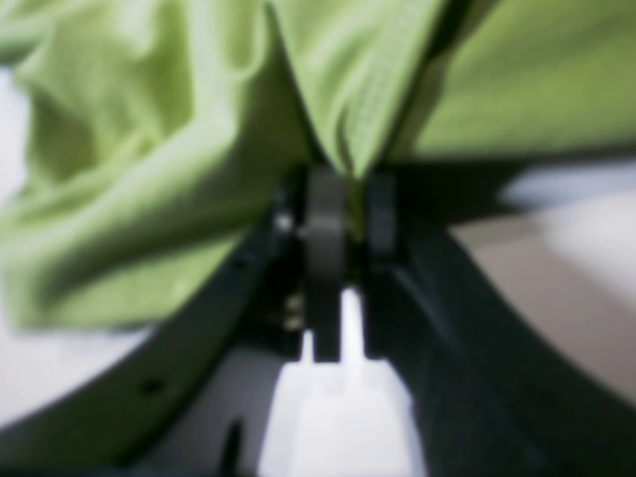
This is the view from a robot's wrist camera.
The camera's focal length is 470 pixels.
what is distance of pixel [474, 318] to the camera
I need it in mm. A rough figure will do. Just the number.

68

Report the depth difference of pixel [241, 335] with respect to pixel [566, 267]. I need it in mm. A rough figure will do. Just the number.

-27

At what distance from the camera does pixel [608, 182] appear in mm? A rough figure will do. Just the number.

93

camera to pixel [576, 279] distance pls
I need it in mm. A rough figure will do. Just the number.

96

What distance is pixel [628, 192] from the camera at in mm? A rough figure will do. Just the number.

92

